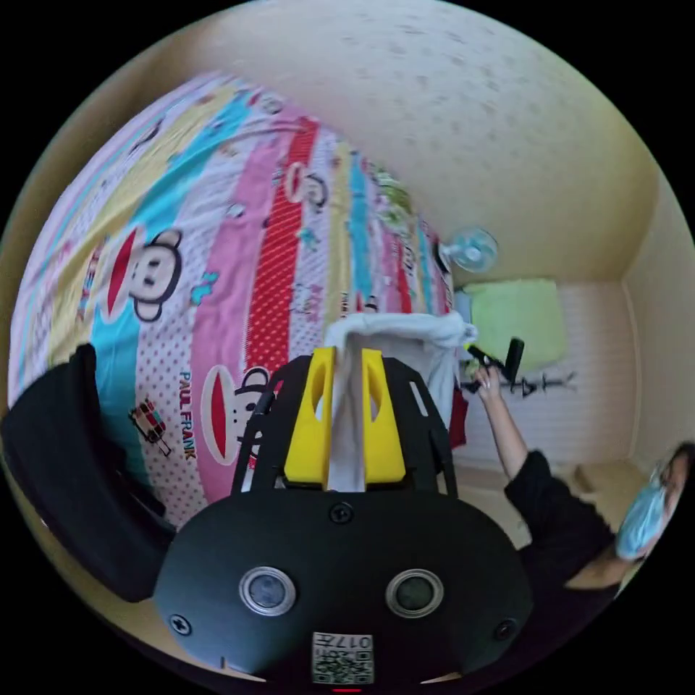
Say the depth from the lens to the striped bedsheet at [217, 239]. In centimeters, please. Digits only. 38.6
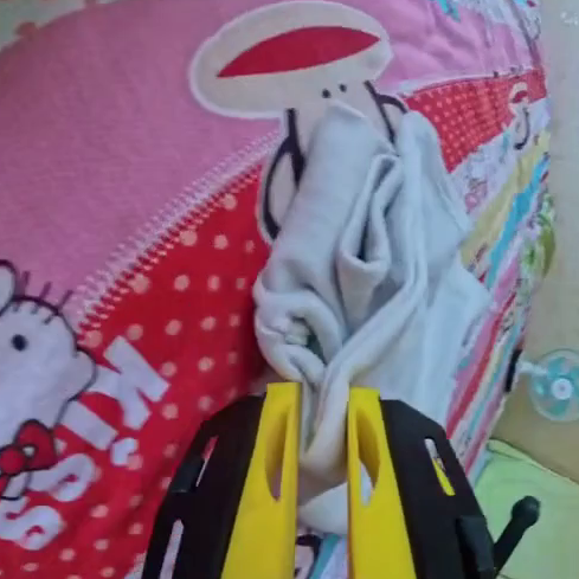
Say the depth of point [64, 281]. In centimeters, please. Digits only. 13.4
